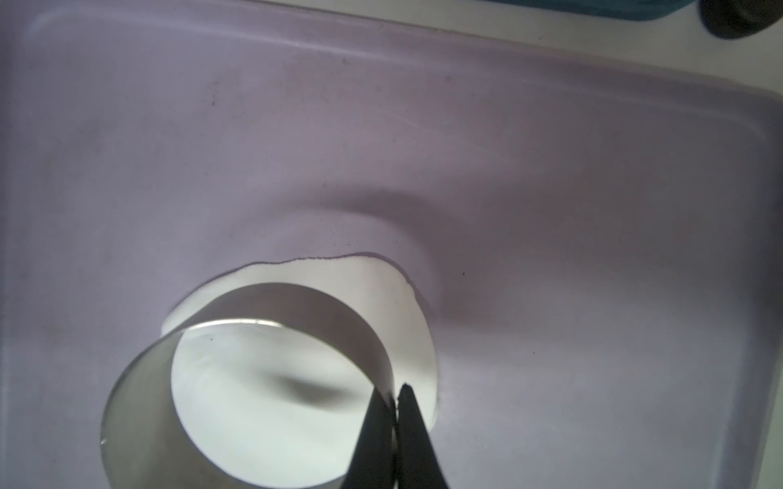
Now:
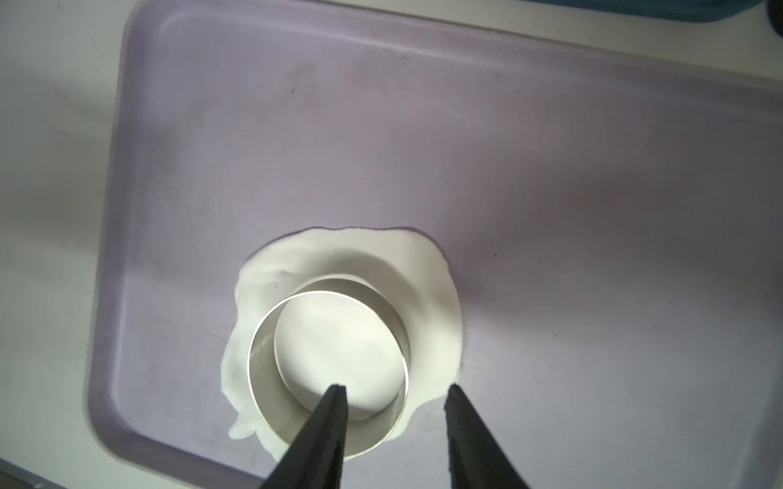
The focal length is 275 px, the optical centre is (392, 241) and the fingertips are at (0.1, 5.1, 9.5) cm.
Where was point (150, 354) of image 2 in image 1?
[47, 444]
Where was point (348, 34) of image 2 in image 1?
[276, 35]
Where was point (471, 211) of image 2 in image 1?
[433, 229]
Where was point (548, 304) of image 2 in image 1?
[521, 320]
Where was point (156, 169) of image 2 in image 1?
[37, 208]
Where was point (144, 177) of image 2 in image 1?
[19, 220]
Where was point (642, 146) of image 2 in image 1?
[600, 148]
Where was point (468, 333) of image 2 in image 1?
[442, 363]
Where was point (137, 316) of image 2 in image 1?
[26, 397]
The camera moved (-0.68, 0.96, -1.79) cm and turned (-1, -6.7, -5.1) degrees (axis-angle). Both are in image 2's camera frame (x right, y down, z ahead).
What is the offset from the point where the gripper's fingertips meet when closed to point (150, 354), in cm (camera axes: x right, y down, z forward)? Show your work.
Same point in image 1: (47, 444)
Lens distortion: small
Without the rotation = (47, 444) rotated by (1, 6.7, 5.1) degrees = (109, 386)
Parallax in x = 109 − 150 = -41 px
Pixels from centre = 109 − 392 = -283 px
Depth = (focal length × move right − pixels from centre × move ahead) ÷ parallax = (275 × (-0.68) − (-283) × (-1.79)) ÷ (-41) = (-187 − 506.57) ÷ (-41) = -693.57 ÷ (-41) = 16.9 cm
Right of the camera ≈ -14.9 cm
Down from the camera ≈ 6.5 cm
Offset = (right, down, depth) − fingertips = (-14.9, 6.5, 16.9) − (0.1, 5.1, 9.5) = (-15.0, 1.4, 7.4) cm
Between the fingers? no
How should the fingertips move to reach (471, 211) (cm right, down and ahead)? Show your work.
Same point in image 1: (433, 229)
Lens distortion: small, but non-square pixels can throw off triangulation
Depth ≈ 14.8 cm
Right of the camera = (x − centre x) × depth ÷ focal length = (471 − 392) × 14.8 ÷ 275 = 4.3 cm
Down from the camera = (y − centre y) × depth ÷ focal length = (211 − 241) × 14.8 ÷ 275 = -1.6 cm
Offset = (right, down, depth) − fingertips = (4.3, -1.6, 14.8) − (0.1, 5.1, 9.5) = (4.2, -6.7, 5.3) cm
Between the fingers? no
